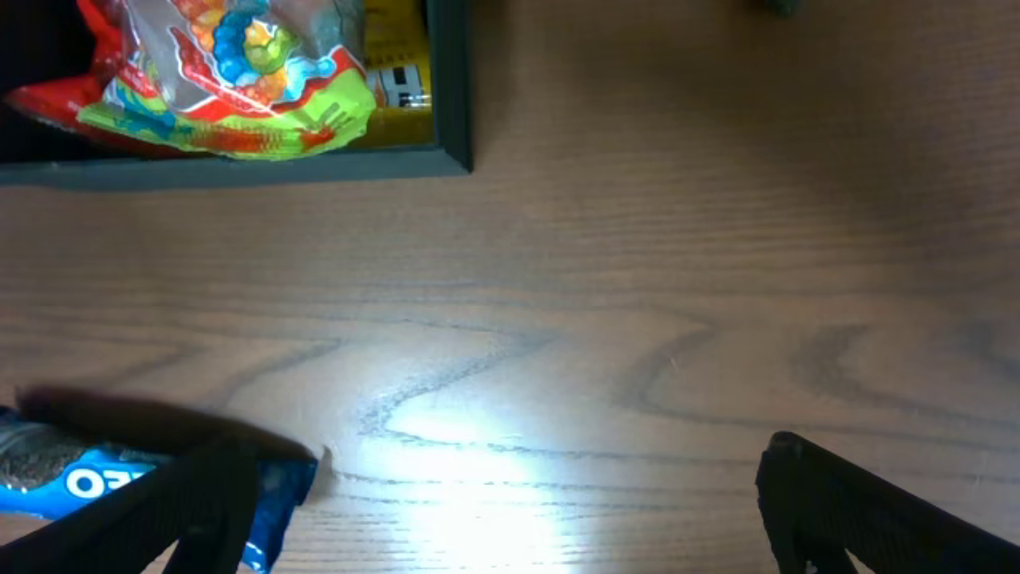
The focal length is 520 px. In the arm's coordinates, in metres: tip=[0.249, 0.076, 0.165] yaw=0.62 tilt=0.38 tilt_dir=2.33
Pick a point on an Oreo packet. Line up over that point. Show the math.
Oreo packet: at (61, 471)
Going straight down, the gripper lands at: (525, 335)
Error right in the image: about -0.228 m
Error up in the image: about -0.067 m
Image right, in the arm's axes = (cos(yaw), sin(yaw)) = (cos(0.62), sin(0.62)) = (0.814, 0.581)
Image up, in the arm's axes = (-sin(yaw), cos(yaw)) = (-0.581, 0.814)
Move = error right * image right + error up * image up = -0.228 * (0.814, 0.581) + (-0.067) * (-0.581, 0.814) = (-0.147, -0.187) m
New position = tip + move = (0.249, 0.076) + (-0.147, -0.187) = (0.102, -0.111) m
Distance to move = sqrt((-0.147)^2 + (-0.187)^2) = 0.238 m
Already lined up (within 0.02 m)? 0.238 >= 0.02, so no
